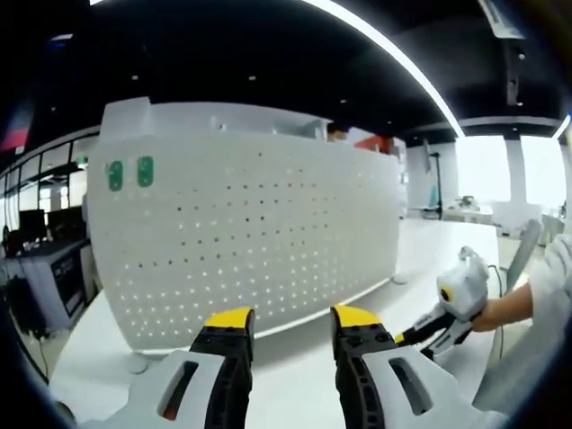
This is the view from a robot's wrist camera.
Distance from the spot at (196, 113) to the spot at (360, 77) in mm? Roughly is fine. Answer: 2440 mm
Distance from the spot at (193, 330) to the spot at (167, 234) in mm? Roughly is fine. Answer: 171 mm
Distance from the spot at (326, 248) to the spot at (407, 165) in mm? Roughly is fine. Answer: 5535 mm
